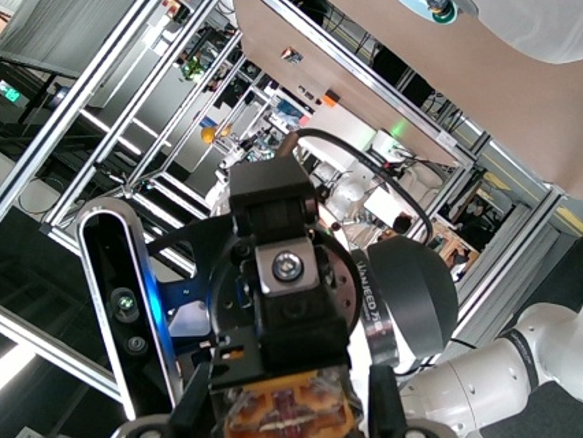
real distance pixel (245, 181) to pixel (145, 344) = 98 mm
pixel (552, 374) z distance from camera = 781 mm
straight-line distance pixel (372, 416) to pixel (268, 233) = 68 mm
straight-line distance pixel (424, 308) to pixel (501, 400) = 538 mm
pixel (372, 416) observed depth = 131 mm
